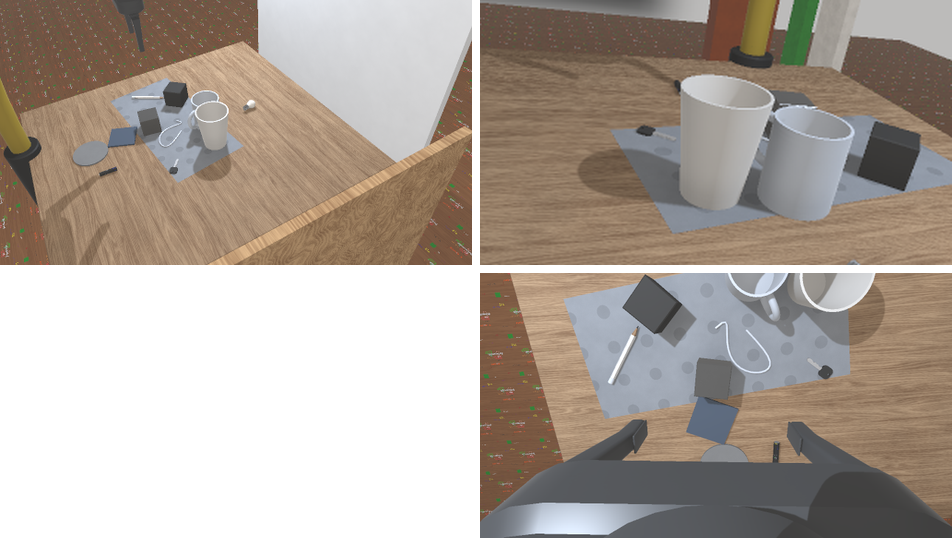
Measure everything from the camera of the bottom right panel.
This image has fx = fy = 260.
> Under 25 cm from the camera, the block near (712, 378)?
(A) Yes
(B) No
B
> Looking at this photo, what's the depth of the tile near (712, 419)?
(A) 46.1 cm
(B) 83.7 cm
A
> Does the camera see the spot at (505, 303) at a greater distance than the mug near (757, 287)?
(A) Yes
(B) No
A
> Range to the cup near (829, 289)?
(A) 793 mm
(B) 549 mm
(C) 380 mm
C
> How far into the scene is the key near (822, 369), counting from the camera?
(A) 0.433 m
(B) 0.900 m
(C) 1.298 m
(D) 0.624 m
A
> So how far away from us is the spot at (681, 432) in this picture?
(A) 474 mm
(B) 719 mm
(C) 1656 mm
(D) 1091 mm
A
